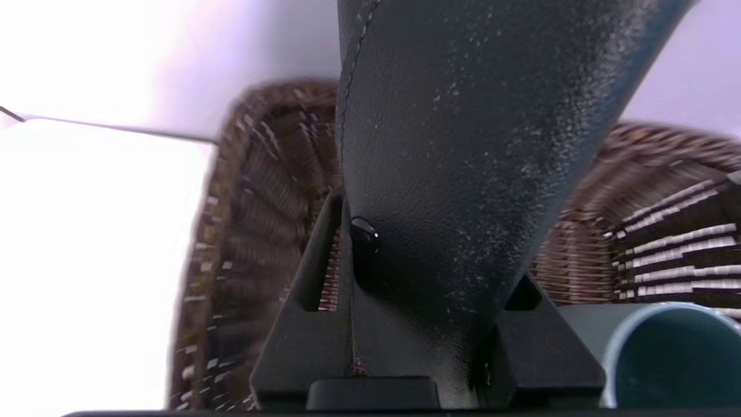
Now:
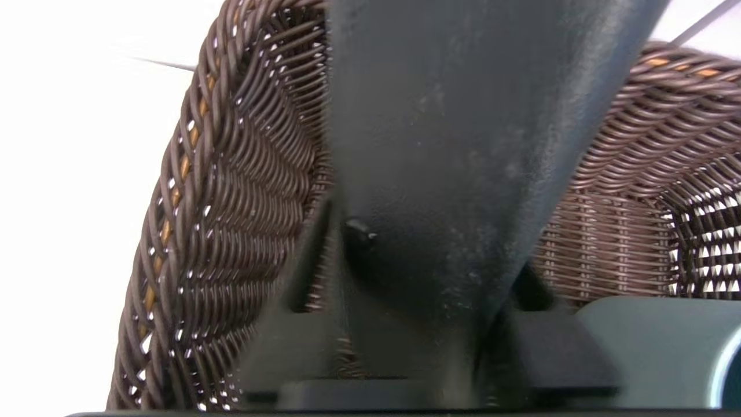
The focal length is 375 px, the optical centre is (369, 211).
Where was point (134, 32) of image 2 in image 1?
[150, 113]
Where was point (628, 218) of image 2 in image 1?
[575, 238]
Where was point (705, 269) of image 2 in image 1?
[638, 276]
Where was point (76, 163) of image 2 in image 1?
[104, 225]
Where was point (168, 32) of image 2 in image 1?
[178, 112]
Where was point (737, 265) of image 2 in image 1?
[661, 272]
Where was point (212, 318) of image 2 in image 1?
[234, 349]
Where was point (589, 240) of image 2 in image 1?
[543, 259]
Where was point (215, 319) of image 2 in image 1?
[236, 350]
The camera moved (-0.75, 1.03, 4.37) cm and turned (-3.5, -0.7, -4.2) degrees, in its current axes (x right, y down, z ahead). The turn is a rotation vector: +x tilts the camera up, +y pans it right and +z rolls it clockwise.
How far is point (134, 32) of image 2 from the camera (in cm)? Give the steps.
Same point in image 1: (150, 113)
Lens distortion: small
Without the rotation = (150, 113) rotated by (3.5, 0.7, 4.2) degrees = (161, 73)
Shift in y = 73 - 32 = 41 px
Pixels from centre = 73 - 211 = -138 px
Depth = (focal length * move down - pixels from centre * move ahead) / shift = (375 * 1.03 - (-138) * 4.37) / 41 = (386.25 - (-603.06)) / 41 = 989.31 / 41 = 24.1 cm
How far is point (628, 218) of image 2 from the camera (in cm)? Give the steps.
Same point in image 1: (575, 238)
Lens distortion: small
Without the rotation = (575, 238) rotated by (3.5, 0.7, 4.2) degrees = (579, 230)
Shift in x = 579 - 628 = -49 px
Pixels from centre = 579 - 369 = 210 px
Depth = (focal length * move right - pixels from centre * move ahead) / shift = (375 * (-0.75) - 210 * 4.37) / (-49) = (-281.25 - 917.7) / (-49) = -1198.95 / (-49) = 24.5 cm
